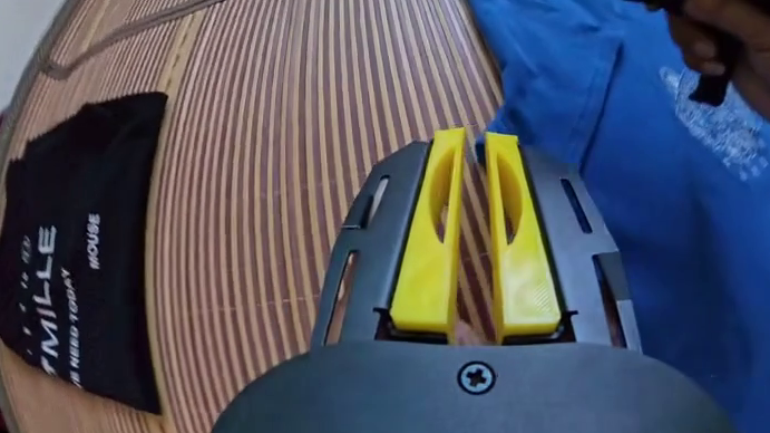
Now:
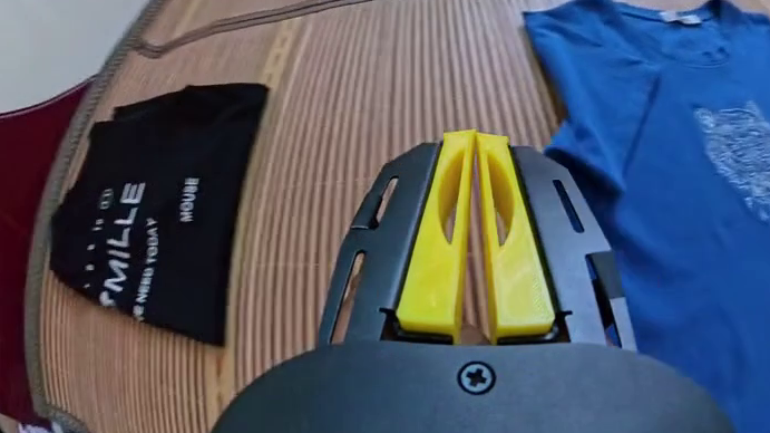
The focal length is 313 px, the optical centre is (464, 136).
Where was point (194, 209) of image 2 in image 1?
[98, 253]
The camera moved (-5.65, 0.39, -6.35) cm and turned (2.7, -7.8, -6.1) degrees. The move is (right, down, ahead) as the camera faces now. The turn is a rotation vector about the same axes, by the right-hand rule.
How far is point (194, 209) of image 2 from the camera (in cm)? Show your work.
In image 1: (98, 253)
Lens distortion: too large to triangulate
Depth by eye ≈ 28.7 cm
